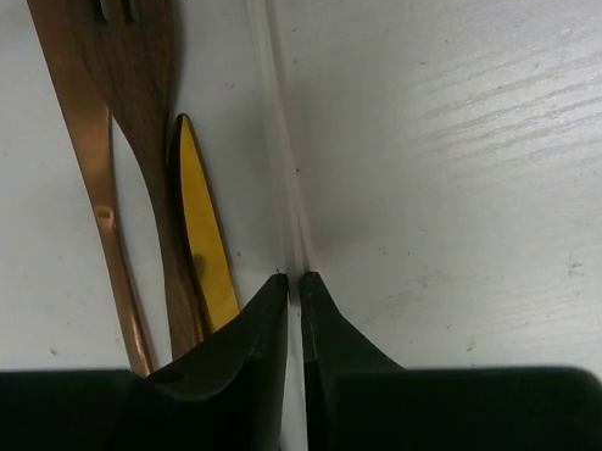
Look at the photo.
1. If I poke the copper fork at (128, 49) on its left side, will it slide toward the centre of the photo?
yes
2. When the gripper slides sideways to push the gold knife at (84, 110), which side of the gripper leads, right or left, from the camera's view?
left
